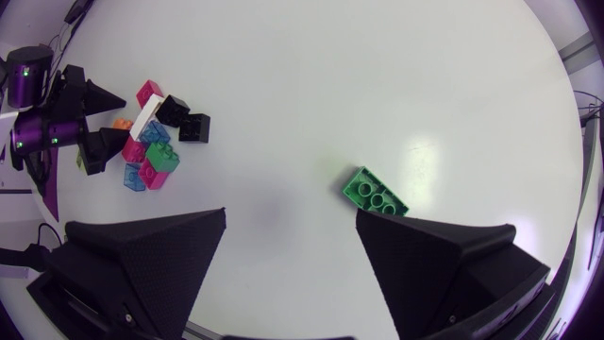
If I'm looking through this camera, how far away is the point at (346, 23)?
Maybe 22.2 centimeters.

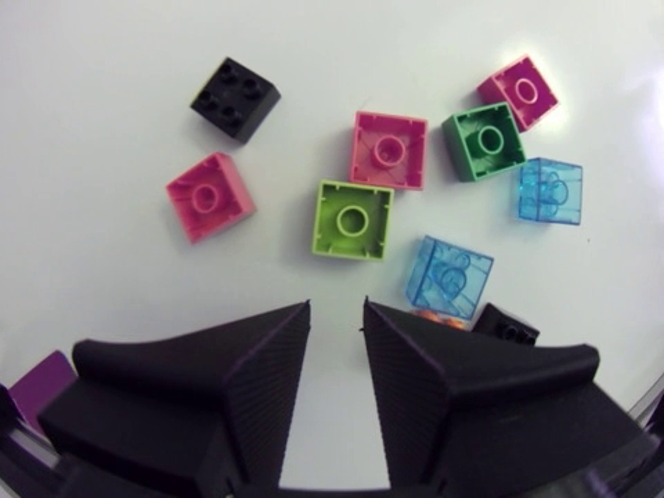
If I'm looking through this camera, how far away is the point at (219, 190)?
Maybe 13.5 centimeters.

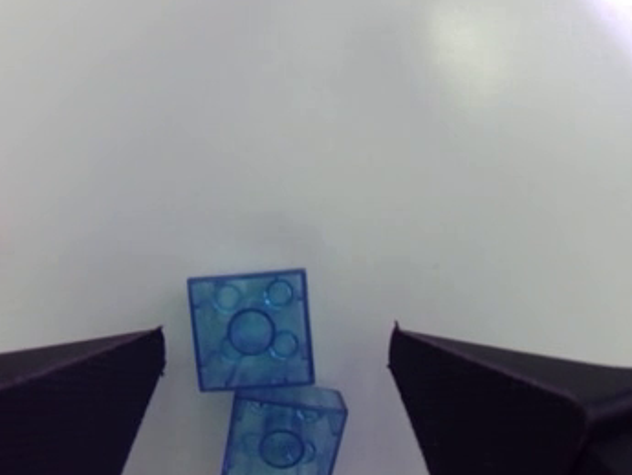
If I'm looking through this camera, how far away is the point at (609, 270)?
Maybe 13.8 centimeters.

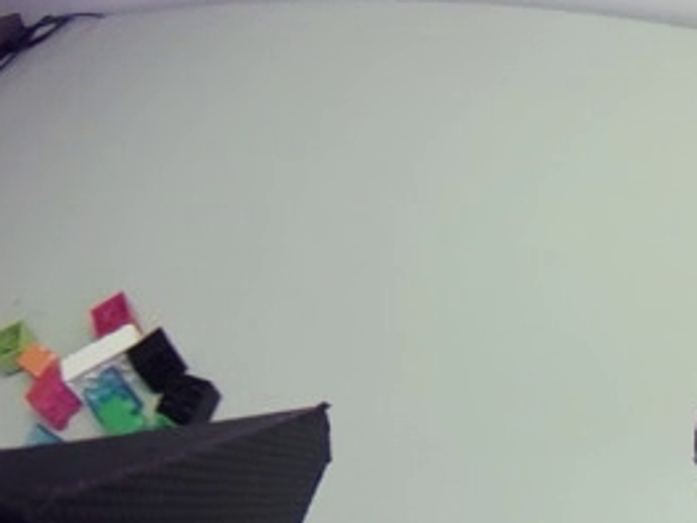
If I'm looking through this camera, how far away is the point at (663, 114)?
Maybe 49.7 centimeters.

